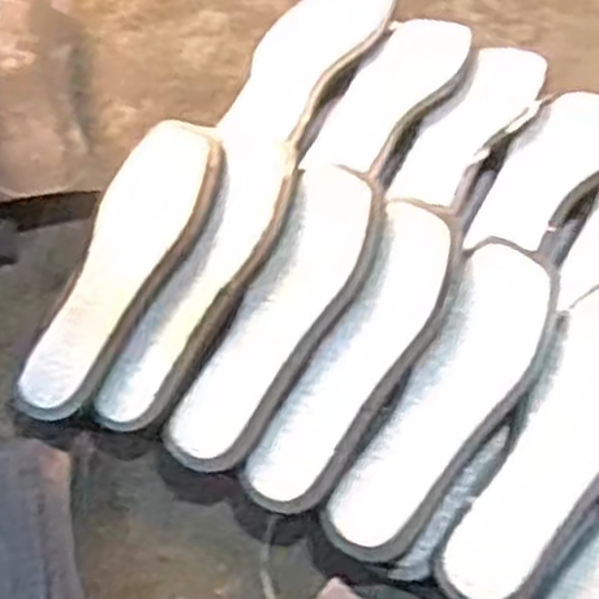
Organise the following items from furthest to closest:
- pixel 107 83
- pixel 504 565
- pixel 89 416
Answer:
1. pixel 107 83
2. pixel 89 416
3. pixel 504 565

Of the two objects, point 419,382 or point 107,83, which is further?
point 107,83

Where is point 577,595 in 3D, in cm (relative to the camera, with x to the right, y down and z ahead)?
(16.5, 17.6, 54.9)

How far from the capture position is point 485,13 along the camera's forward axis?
853 mm

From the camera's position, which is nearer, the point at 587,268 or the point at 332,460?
the point at 332,460

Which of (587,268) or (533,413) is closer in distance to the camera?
(533,413)

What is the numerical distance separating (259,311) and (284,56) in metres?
0.250

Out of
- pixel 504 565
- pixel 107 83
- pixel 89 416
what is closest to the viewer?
pixel 504 565

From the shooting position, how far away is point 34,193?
0.701 meters

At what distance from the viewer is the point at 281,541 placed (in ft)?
1.955

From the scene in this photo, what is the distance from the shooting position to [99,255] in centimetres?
65.0

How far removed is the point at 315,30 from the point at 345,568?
44.3 cm

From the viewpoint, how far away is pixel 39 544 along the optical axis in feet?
1.833

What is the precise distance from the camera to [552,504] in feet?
1.848

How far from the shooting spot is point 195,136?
0.696 meters

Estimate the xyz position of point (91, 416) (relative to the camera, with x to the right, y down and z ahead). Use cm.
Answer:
(-13.5, 7.6, 61.3)

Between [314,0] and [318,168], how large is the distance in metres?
0.216

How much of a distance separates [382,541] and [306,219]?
0.222m

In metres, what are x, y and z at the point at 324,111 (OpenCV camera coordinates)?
(0.020, -0.144, 0.716)

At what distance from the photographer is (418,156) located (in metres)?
0.699

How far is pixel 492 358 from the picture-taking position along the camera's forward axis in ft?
1.971

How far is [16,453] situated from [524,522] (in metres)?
0.317

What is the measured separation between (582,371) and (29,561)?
0.360 m
